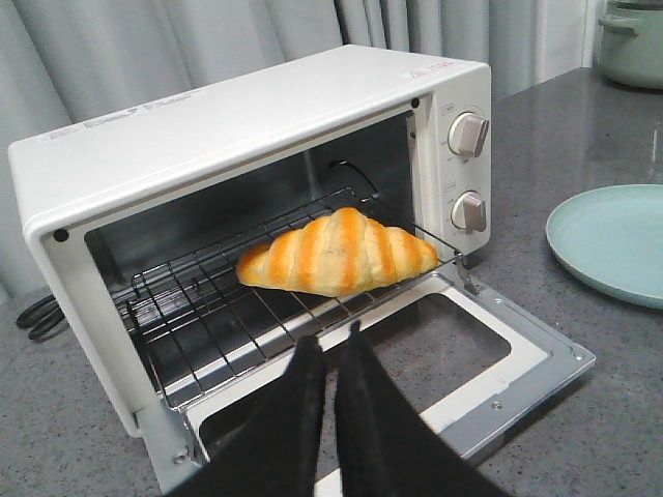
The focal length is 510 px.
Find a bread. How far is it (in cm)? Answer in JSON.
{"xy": [344, 254], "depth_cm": 37.1}
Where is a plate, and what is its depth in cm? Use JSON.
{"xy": [604, 233], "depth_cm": 52.4}
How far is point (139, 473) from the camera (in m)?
0.370
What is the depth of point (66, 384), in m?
0.463
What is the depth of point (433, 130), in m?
0.410
